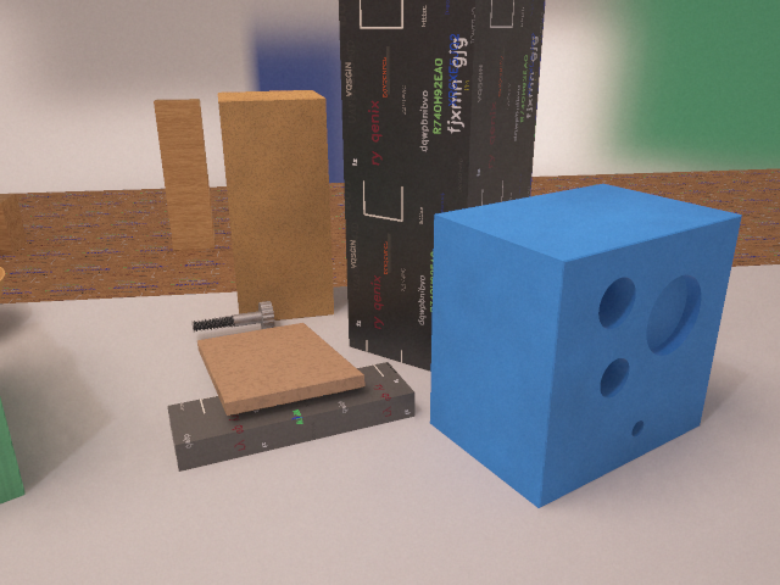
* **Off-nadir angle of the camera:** 68 deg
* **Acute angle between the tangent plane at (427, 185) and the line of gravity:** 0 deg
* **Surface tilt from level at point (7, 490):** 90 deg
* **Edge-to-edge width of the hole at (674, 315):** 36 millimetres
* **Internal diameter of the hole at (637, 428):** 8 millimetres
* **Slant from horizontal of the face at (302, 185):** 90 deg
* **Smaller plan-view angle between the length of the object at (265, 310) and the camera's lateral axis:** 20 deg
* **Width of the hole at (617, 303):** 21 millimetres
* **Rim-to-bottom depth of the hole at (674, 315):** 7 millimetres
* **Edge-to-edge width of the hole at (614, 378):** 18 millimetres
